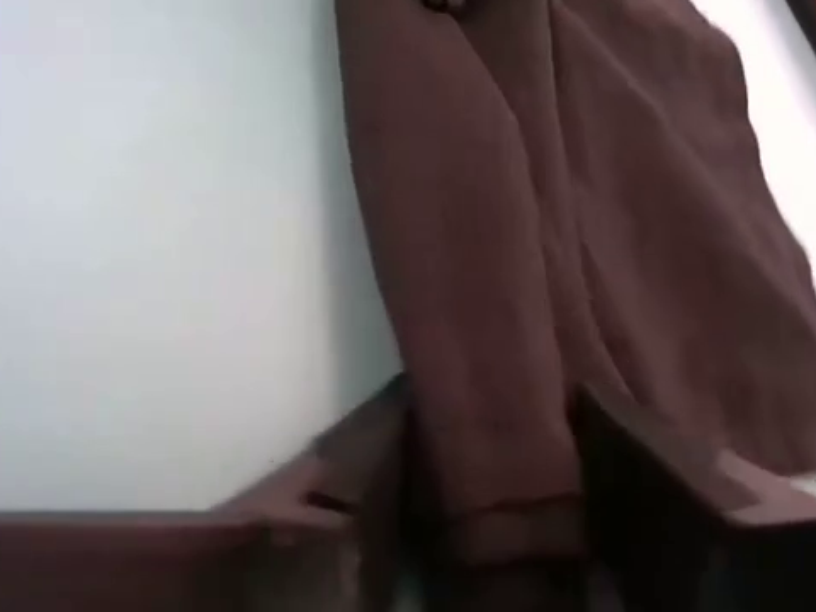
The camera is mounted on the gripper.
the cloth located at 590,257 depth from viewpoint: 13.0 cm
in-hand camera vertical offset from the tool axis to the cloth located at 590,257: Up by 2.1 cm
the cloth located at 590,257 offset from gripper (L/R): Right by 2.5 cm
